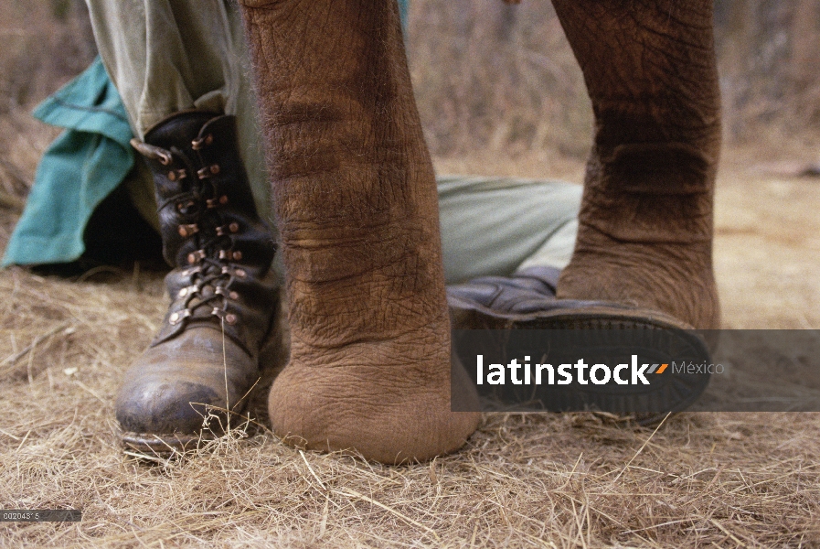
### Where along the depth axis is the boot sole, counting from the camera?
About 898 millimeters.

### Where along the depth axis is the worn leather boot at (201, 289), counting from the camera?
About 929 millimeters.

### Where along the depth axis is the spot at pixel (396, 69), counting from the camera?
About 808 millimeters.

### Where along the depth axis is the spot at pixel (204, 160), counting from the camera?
About 926 millimeters.

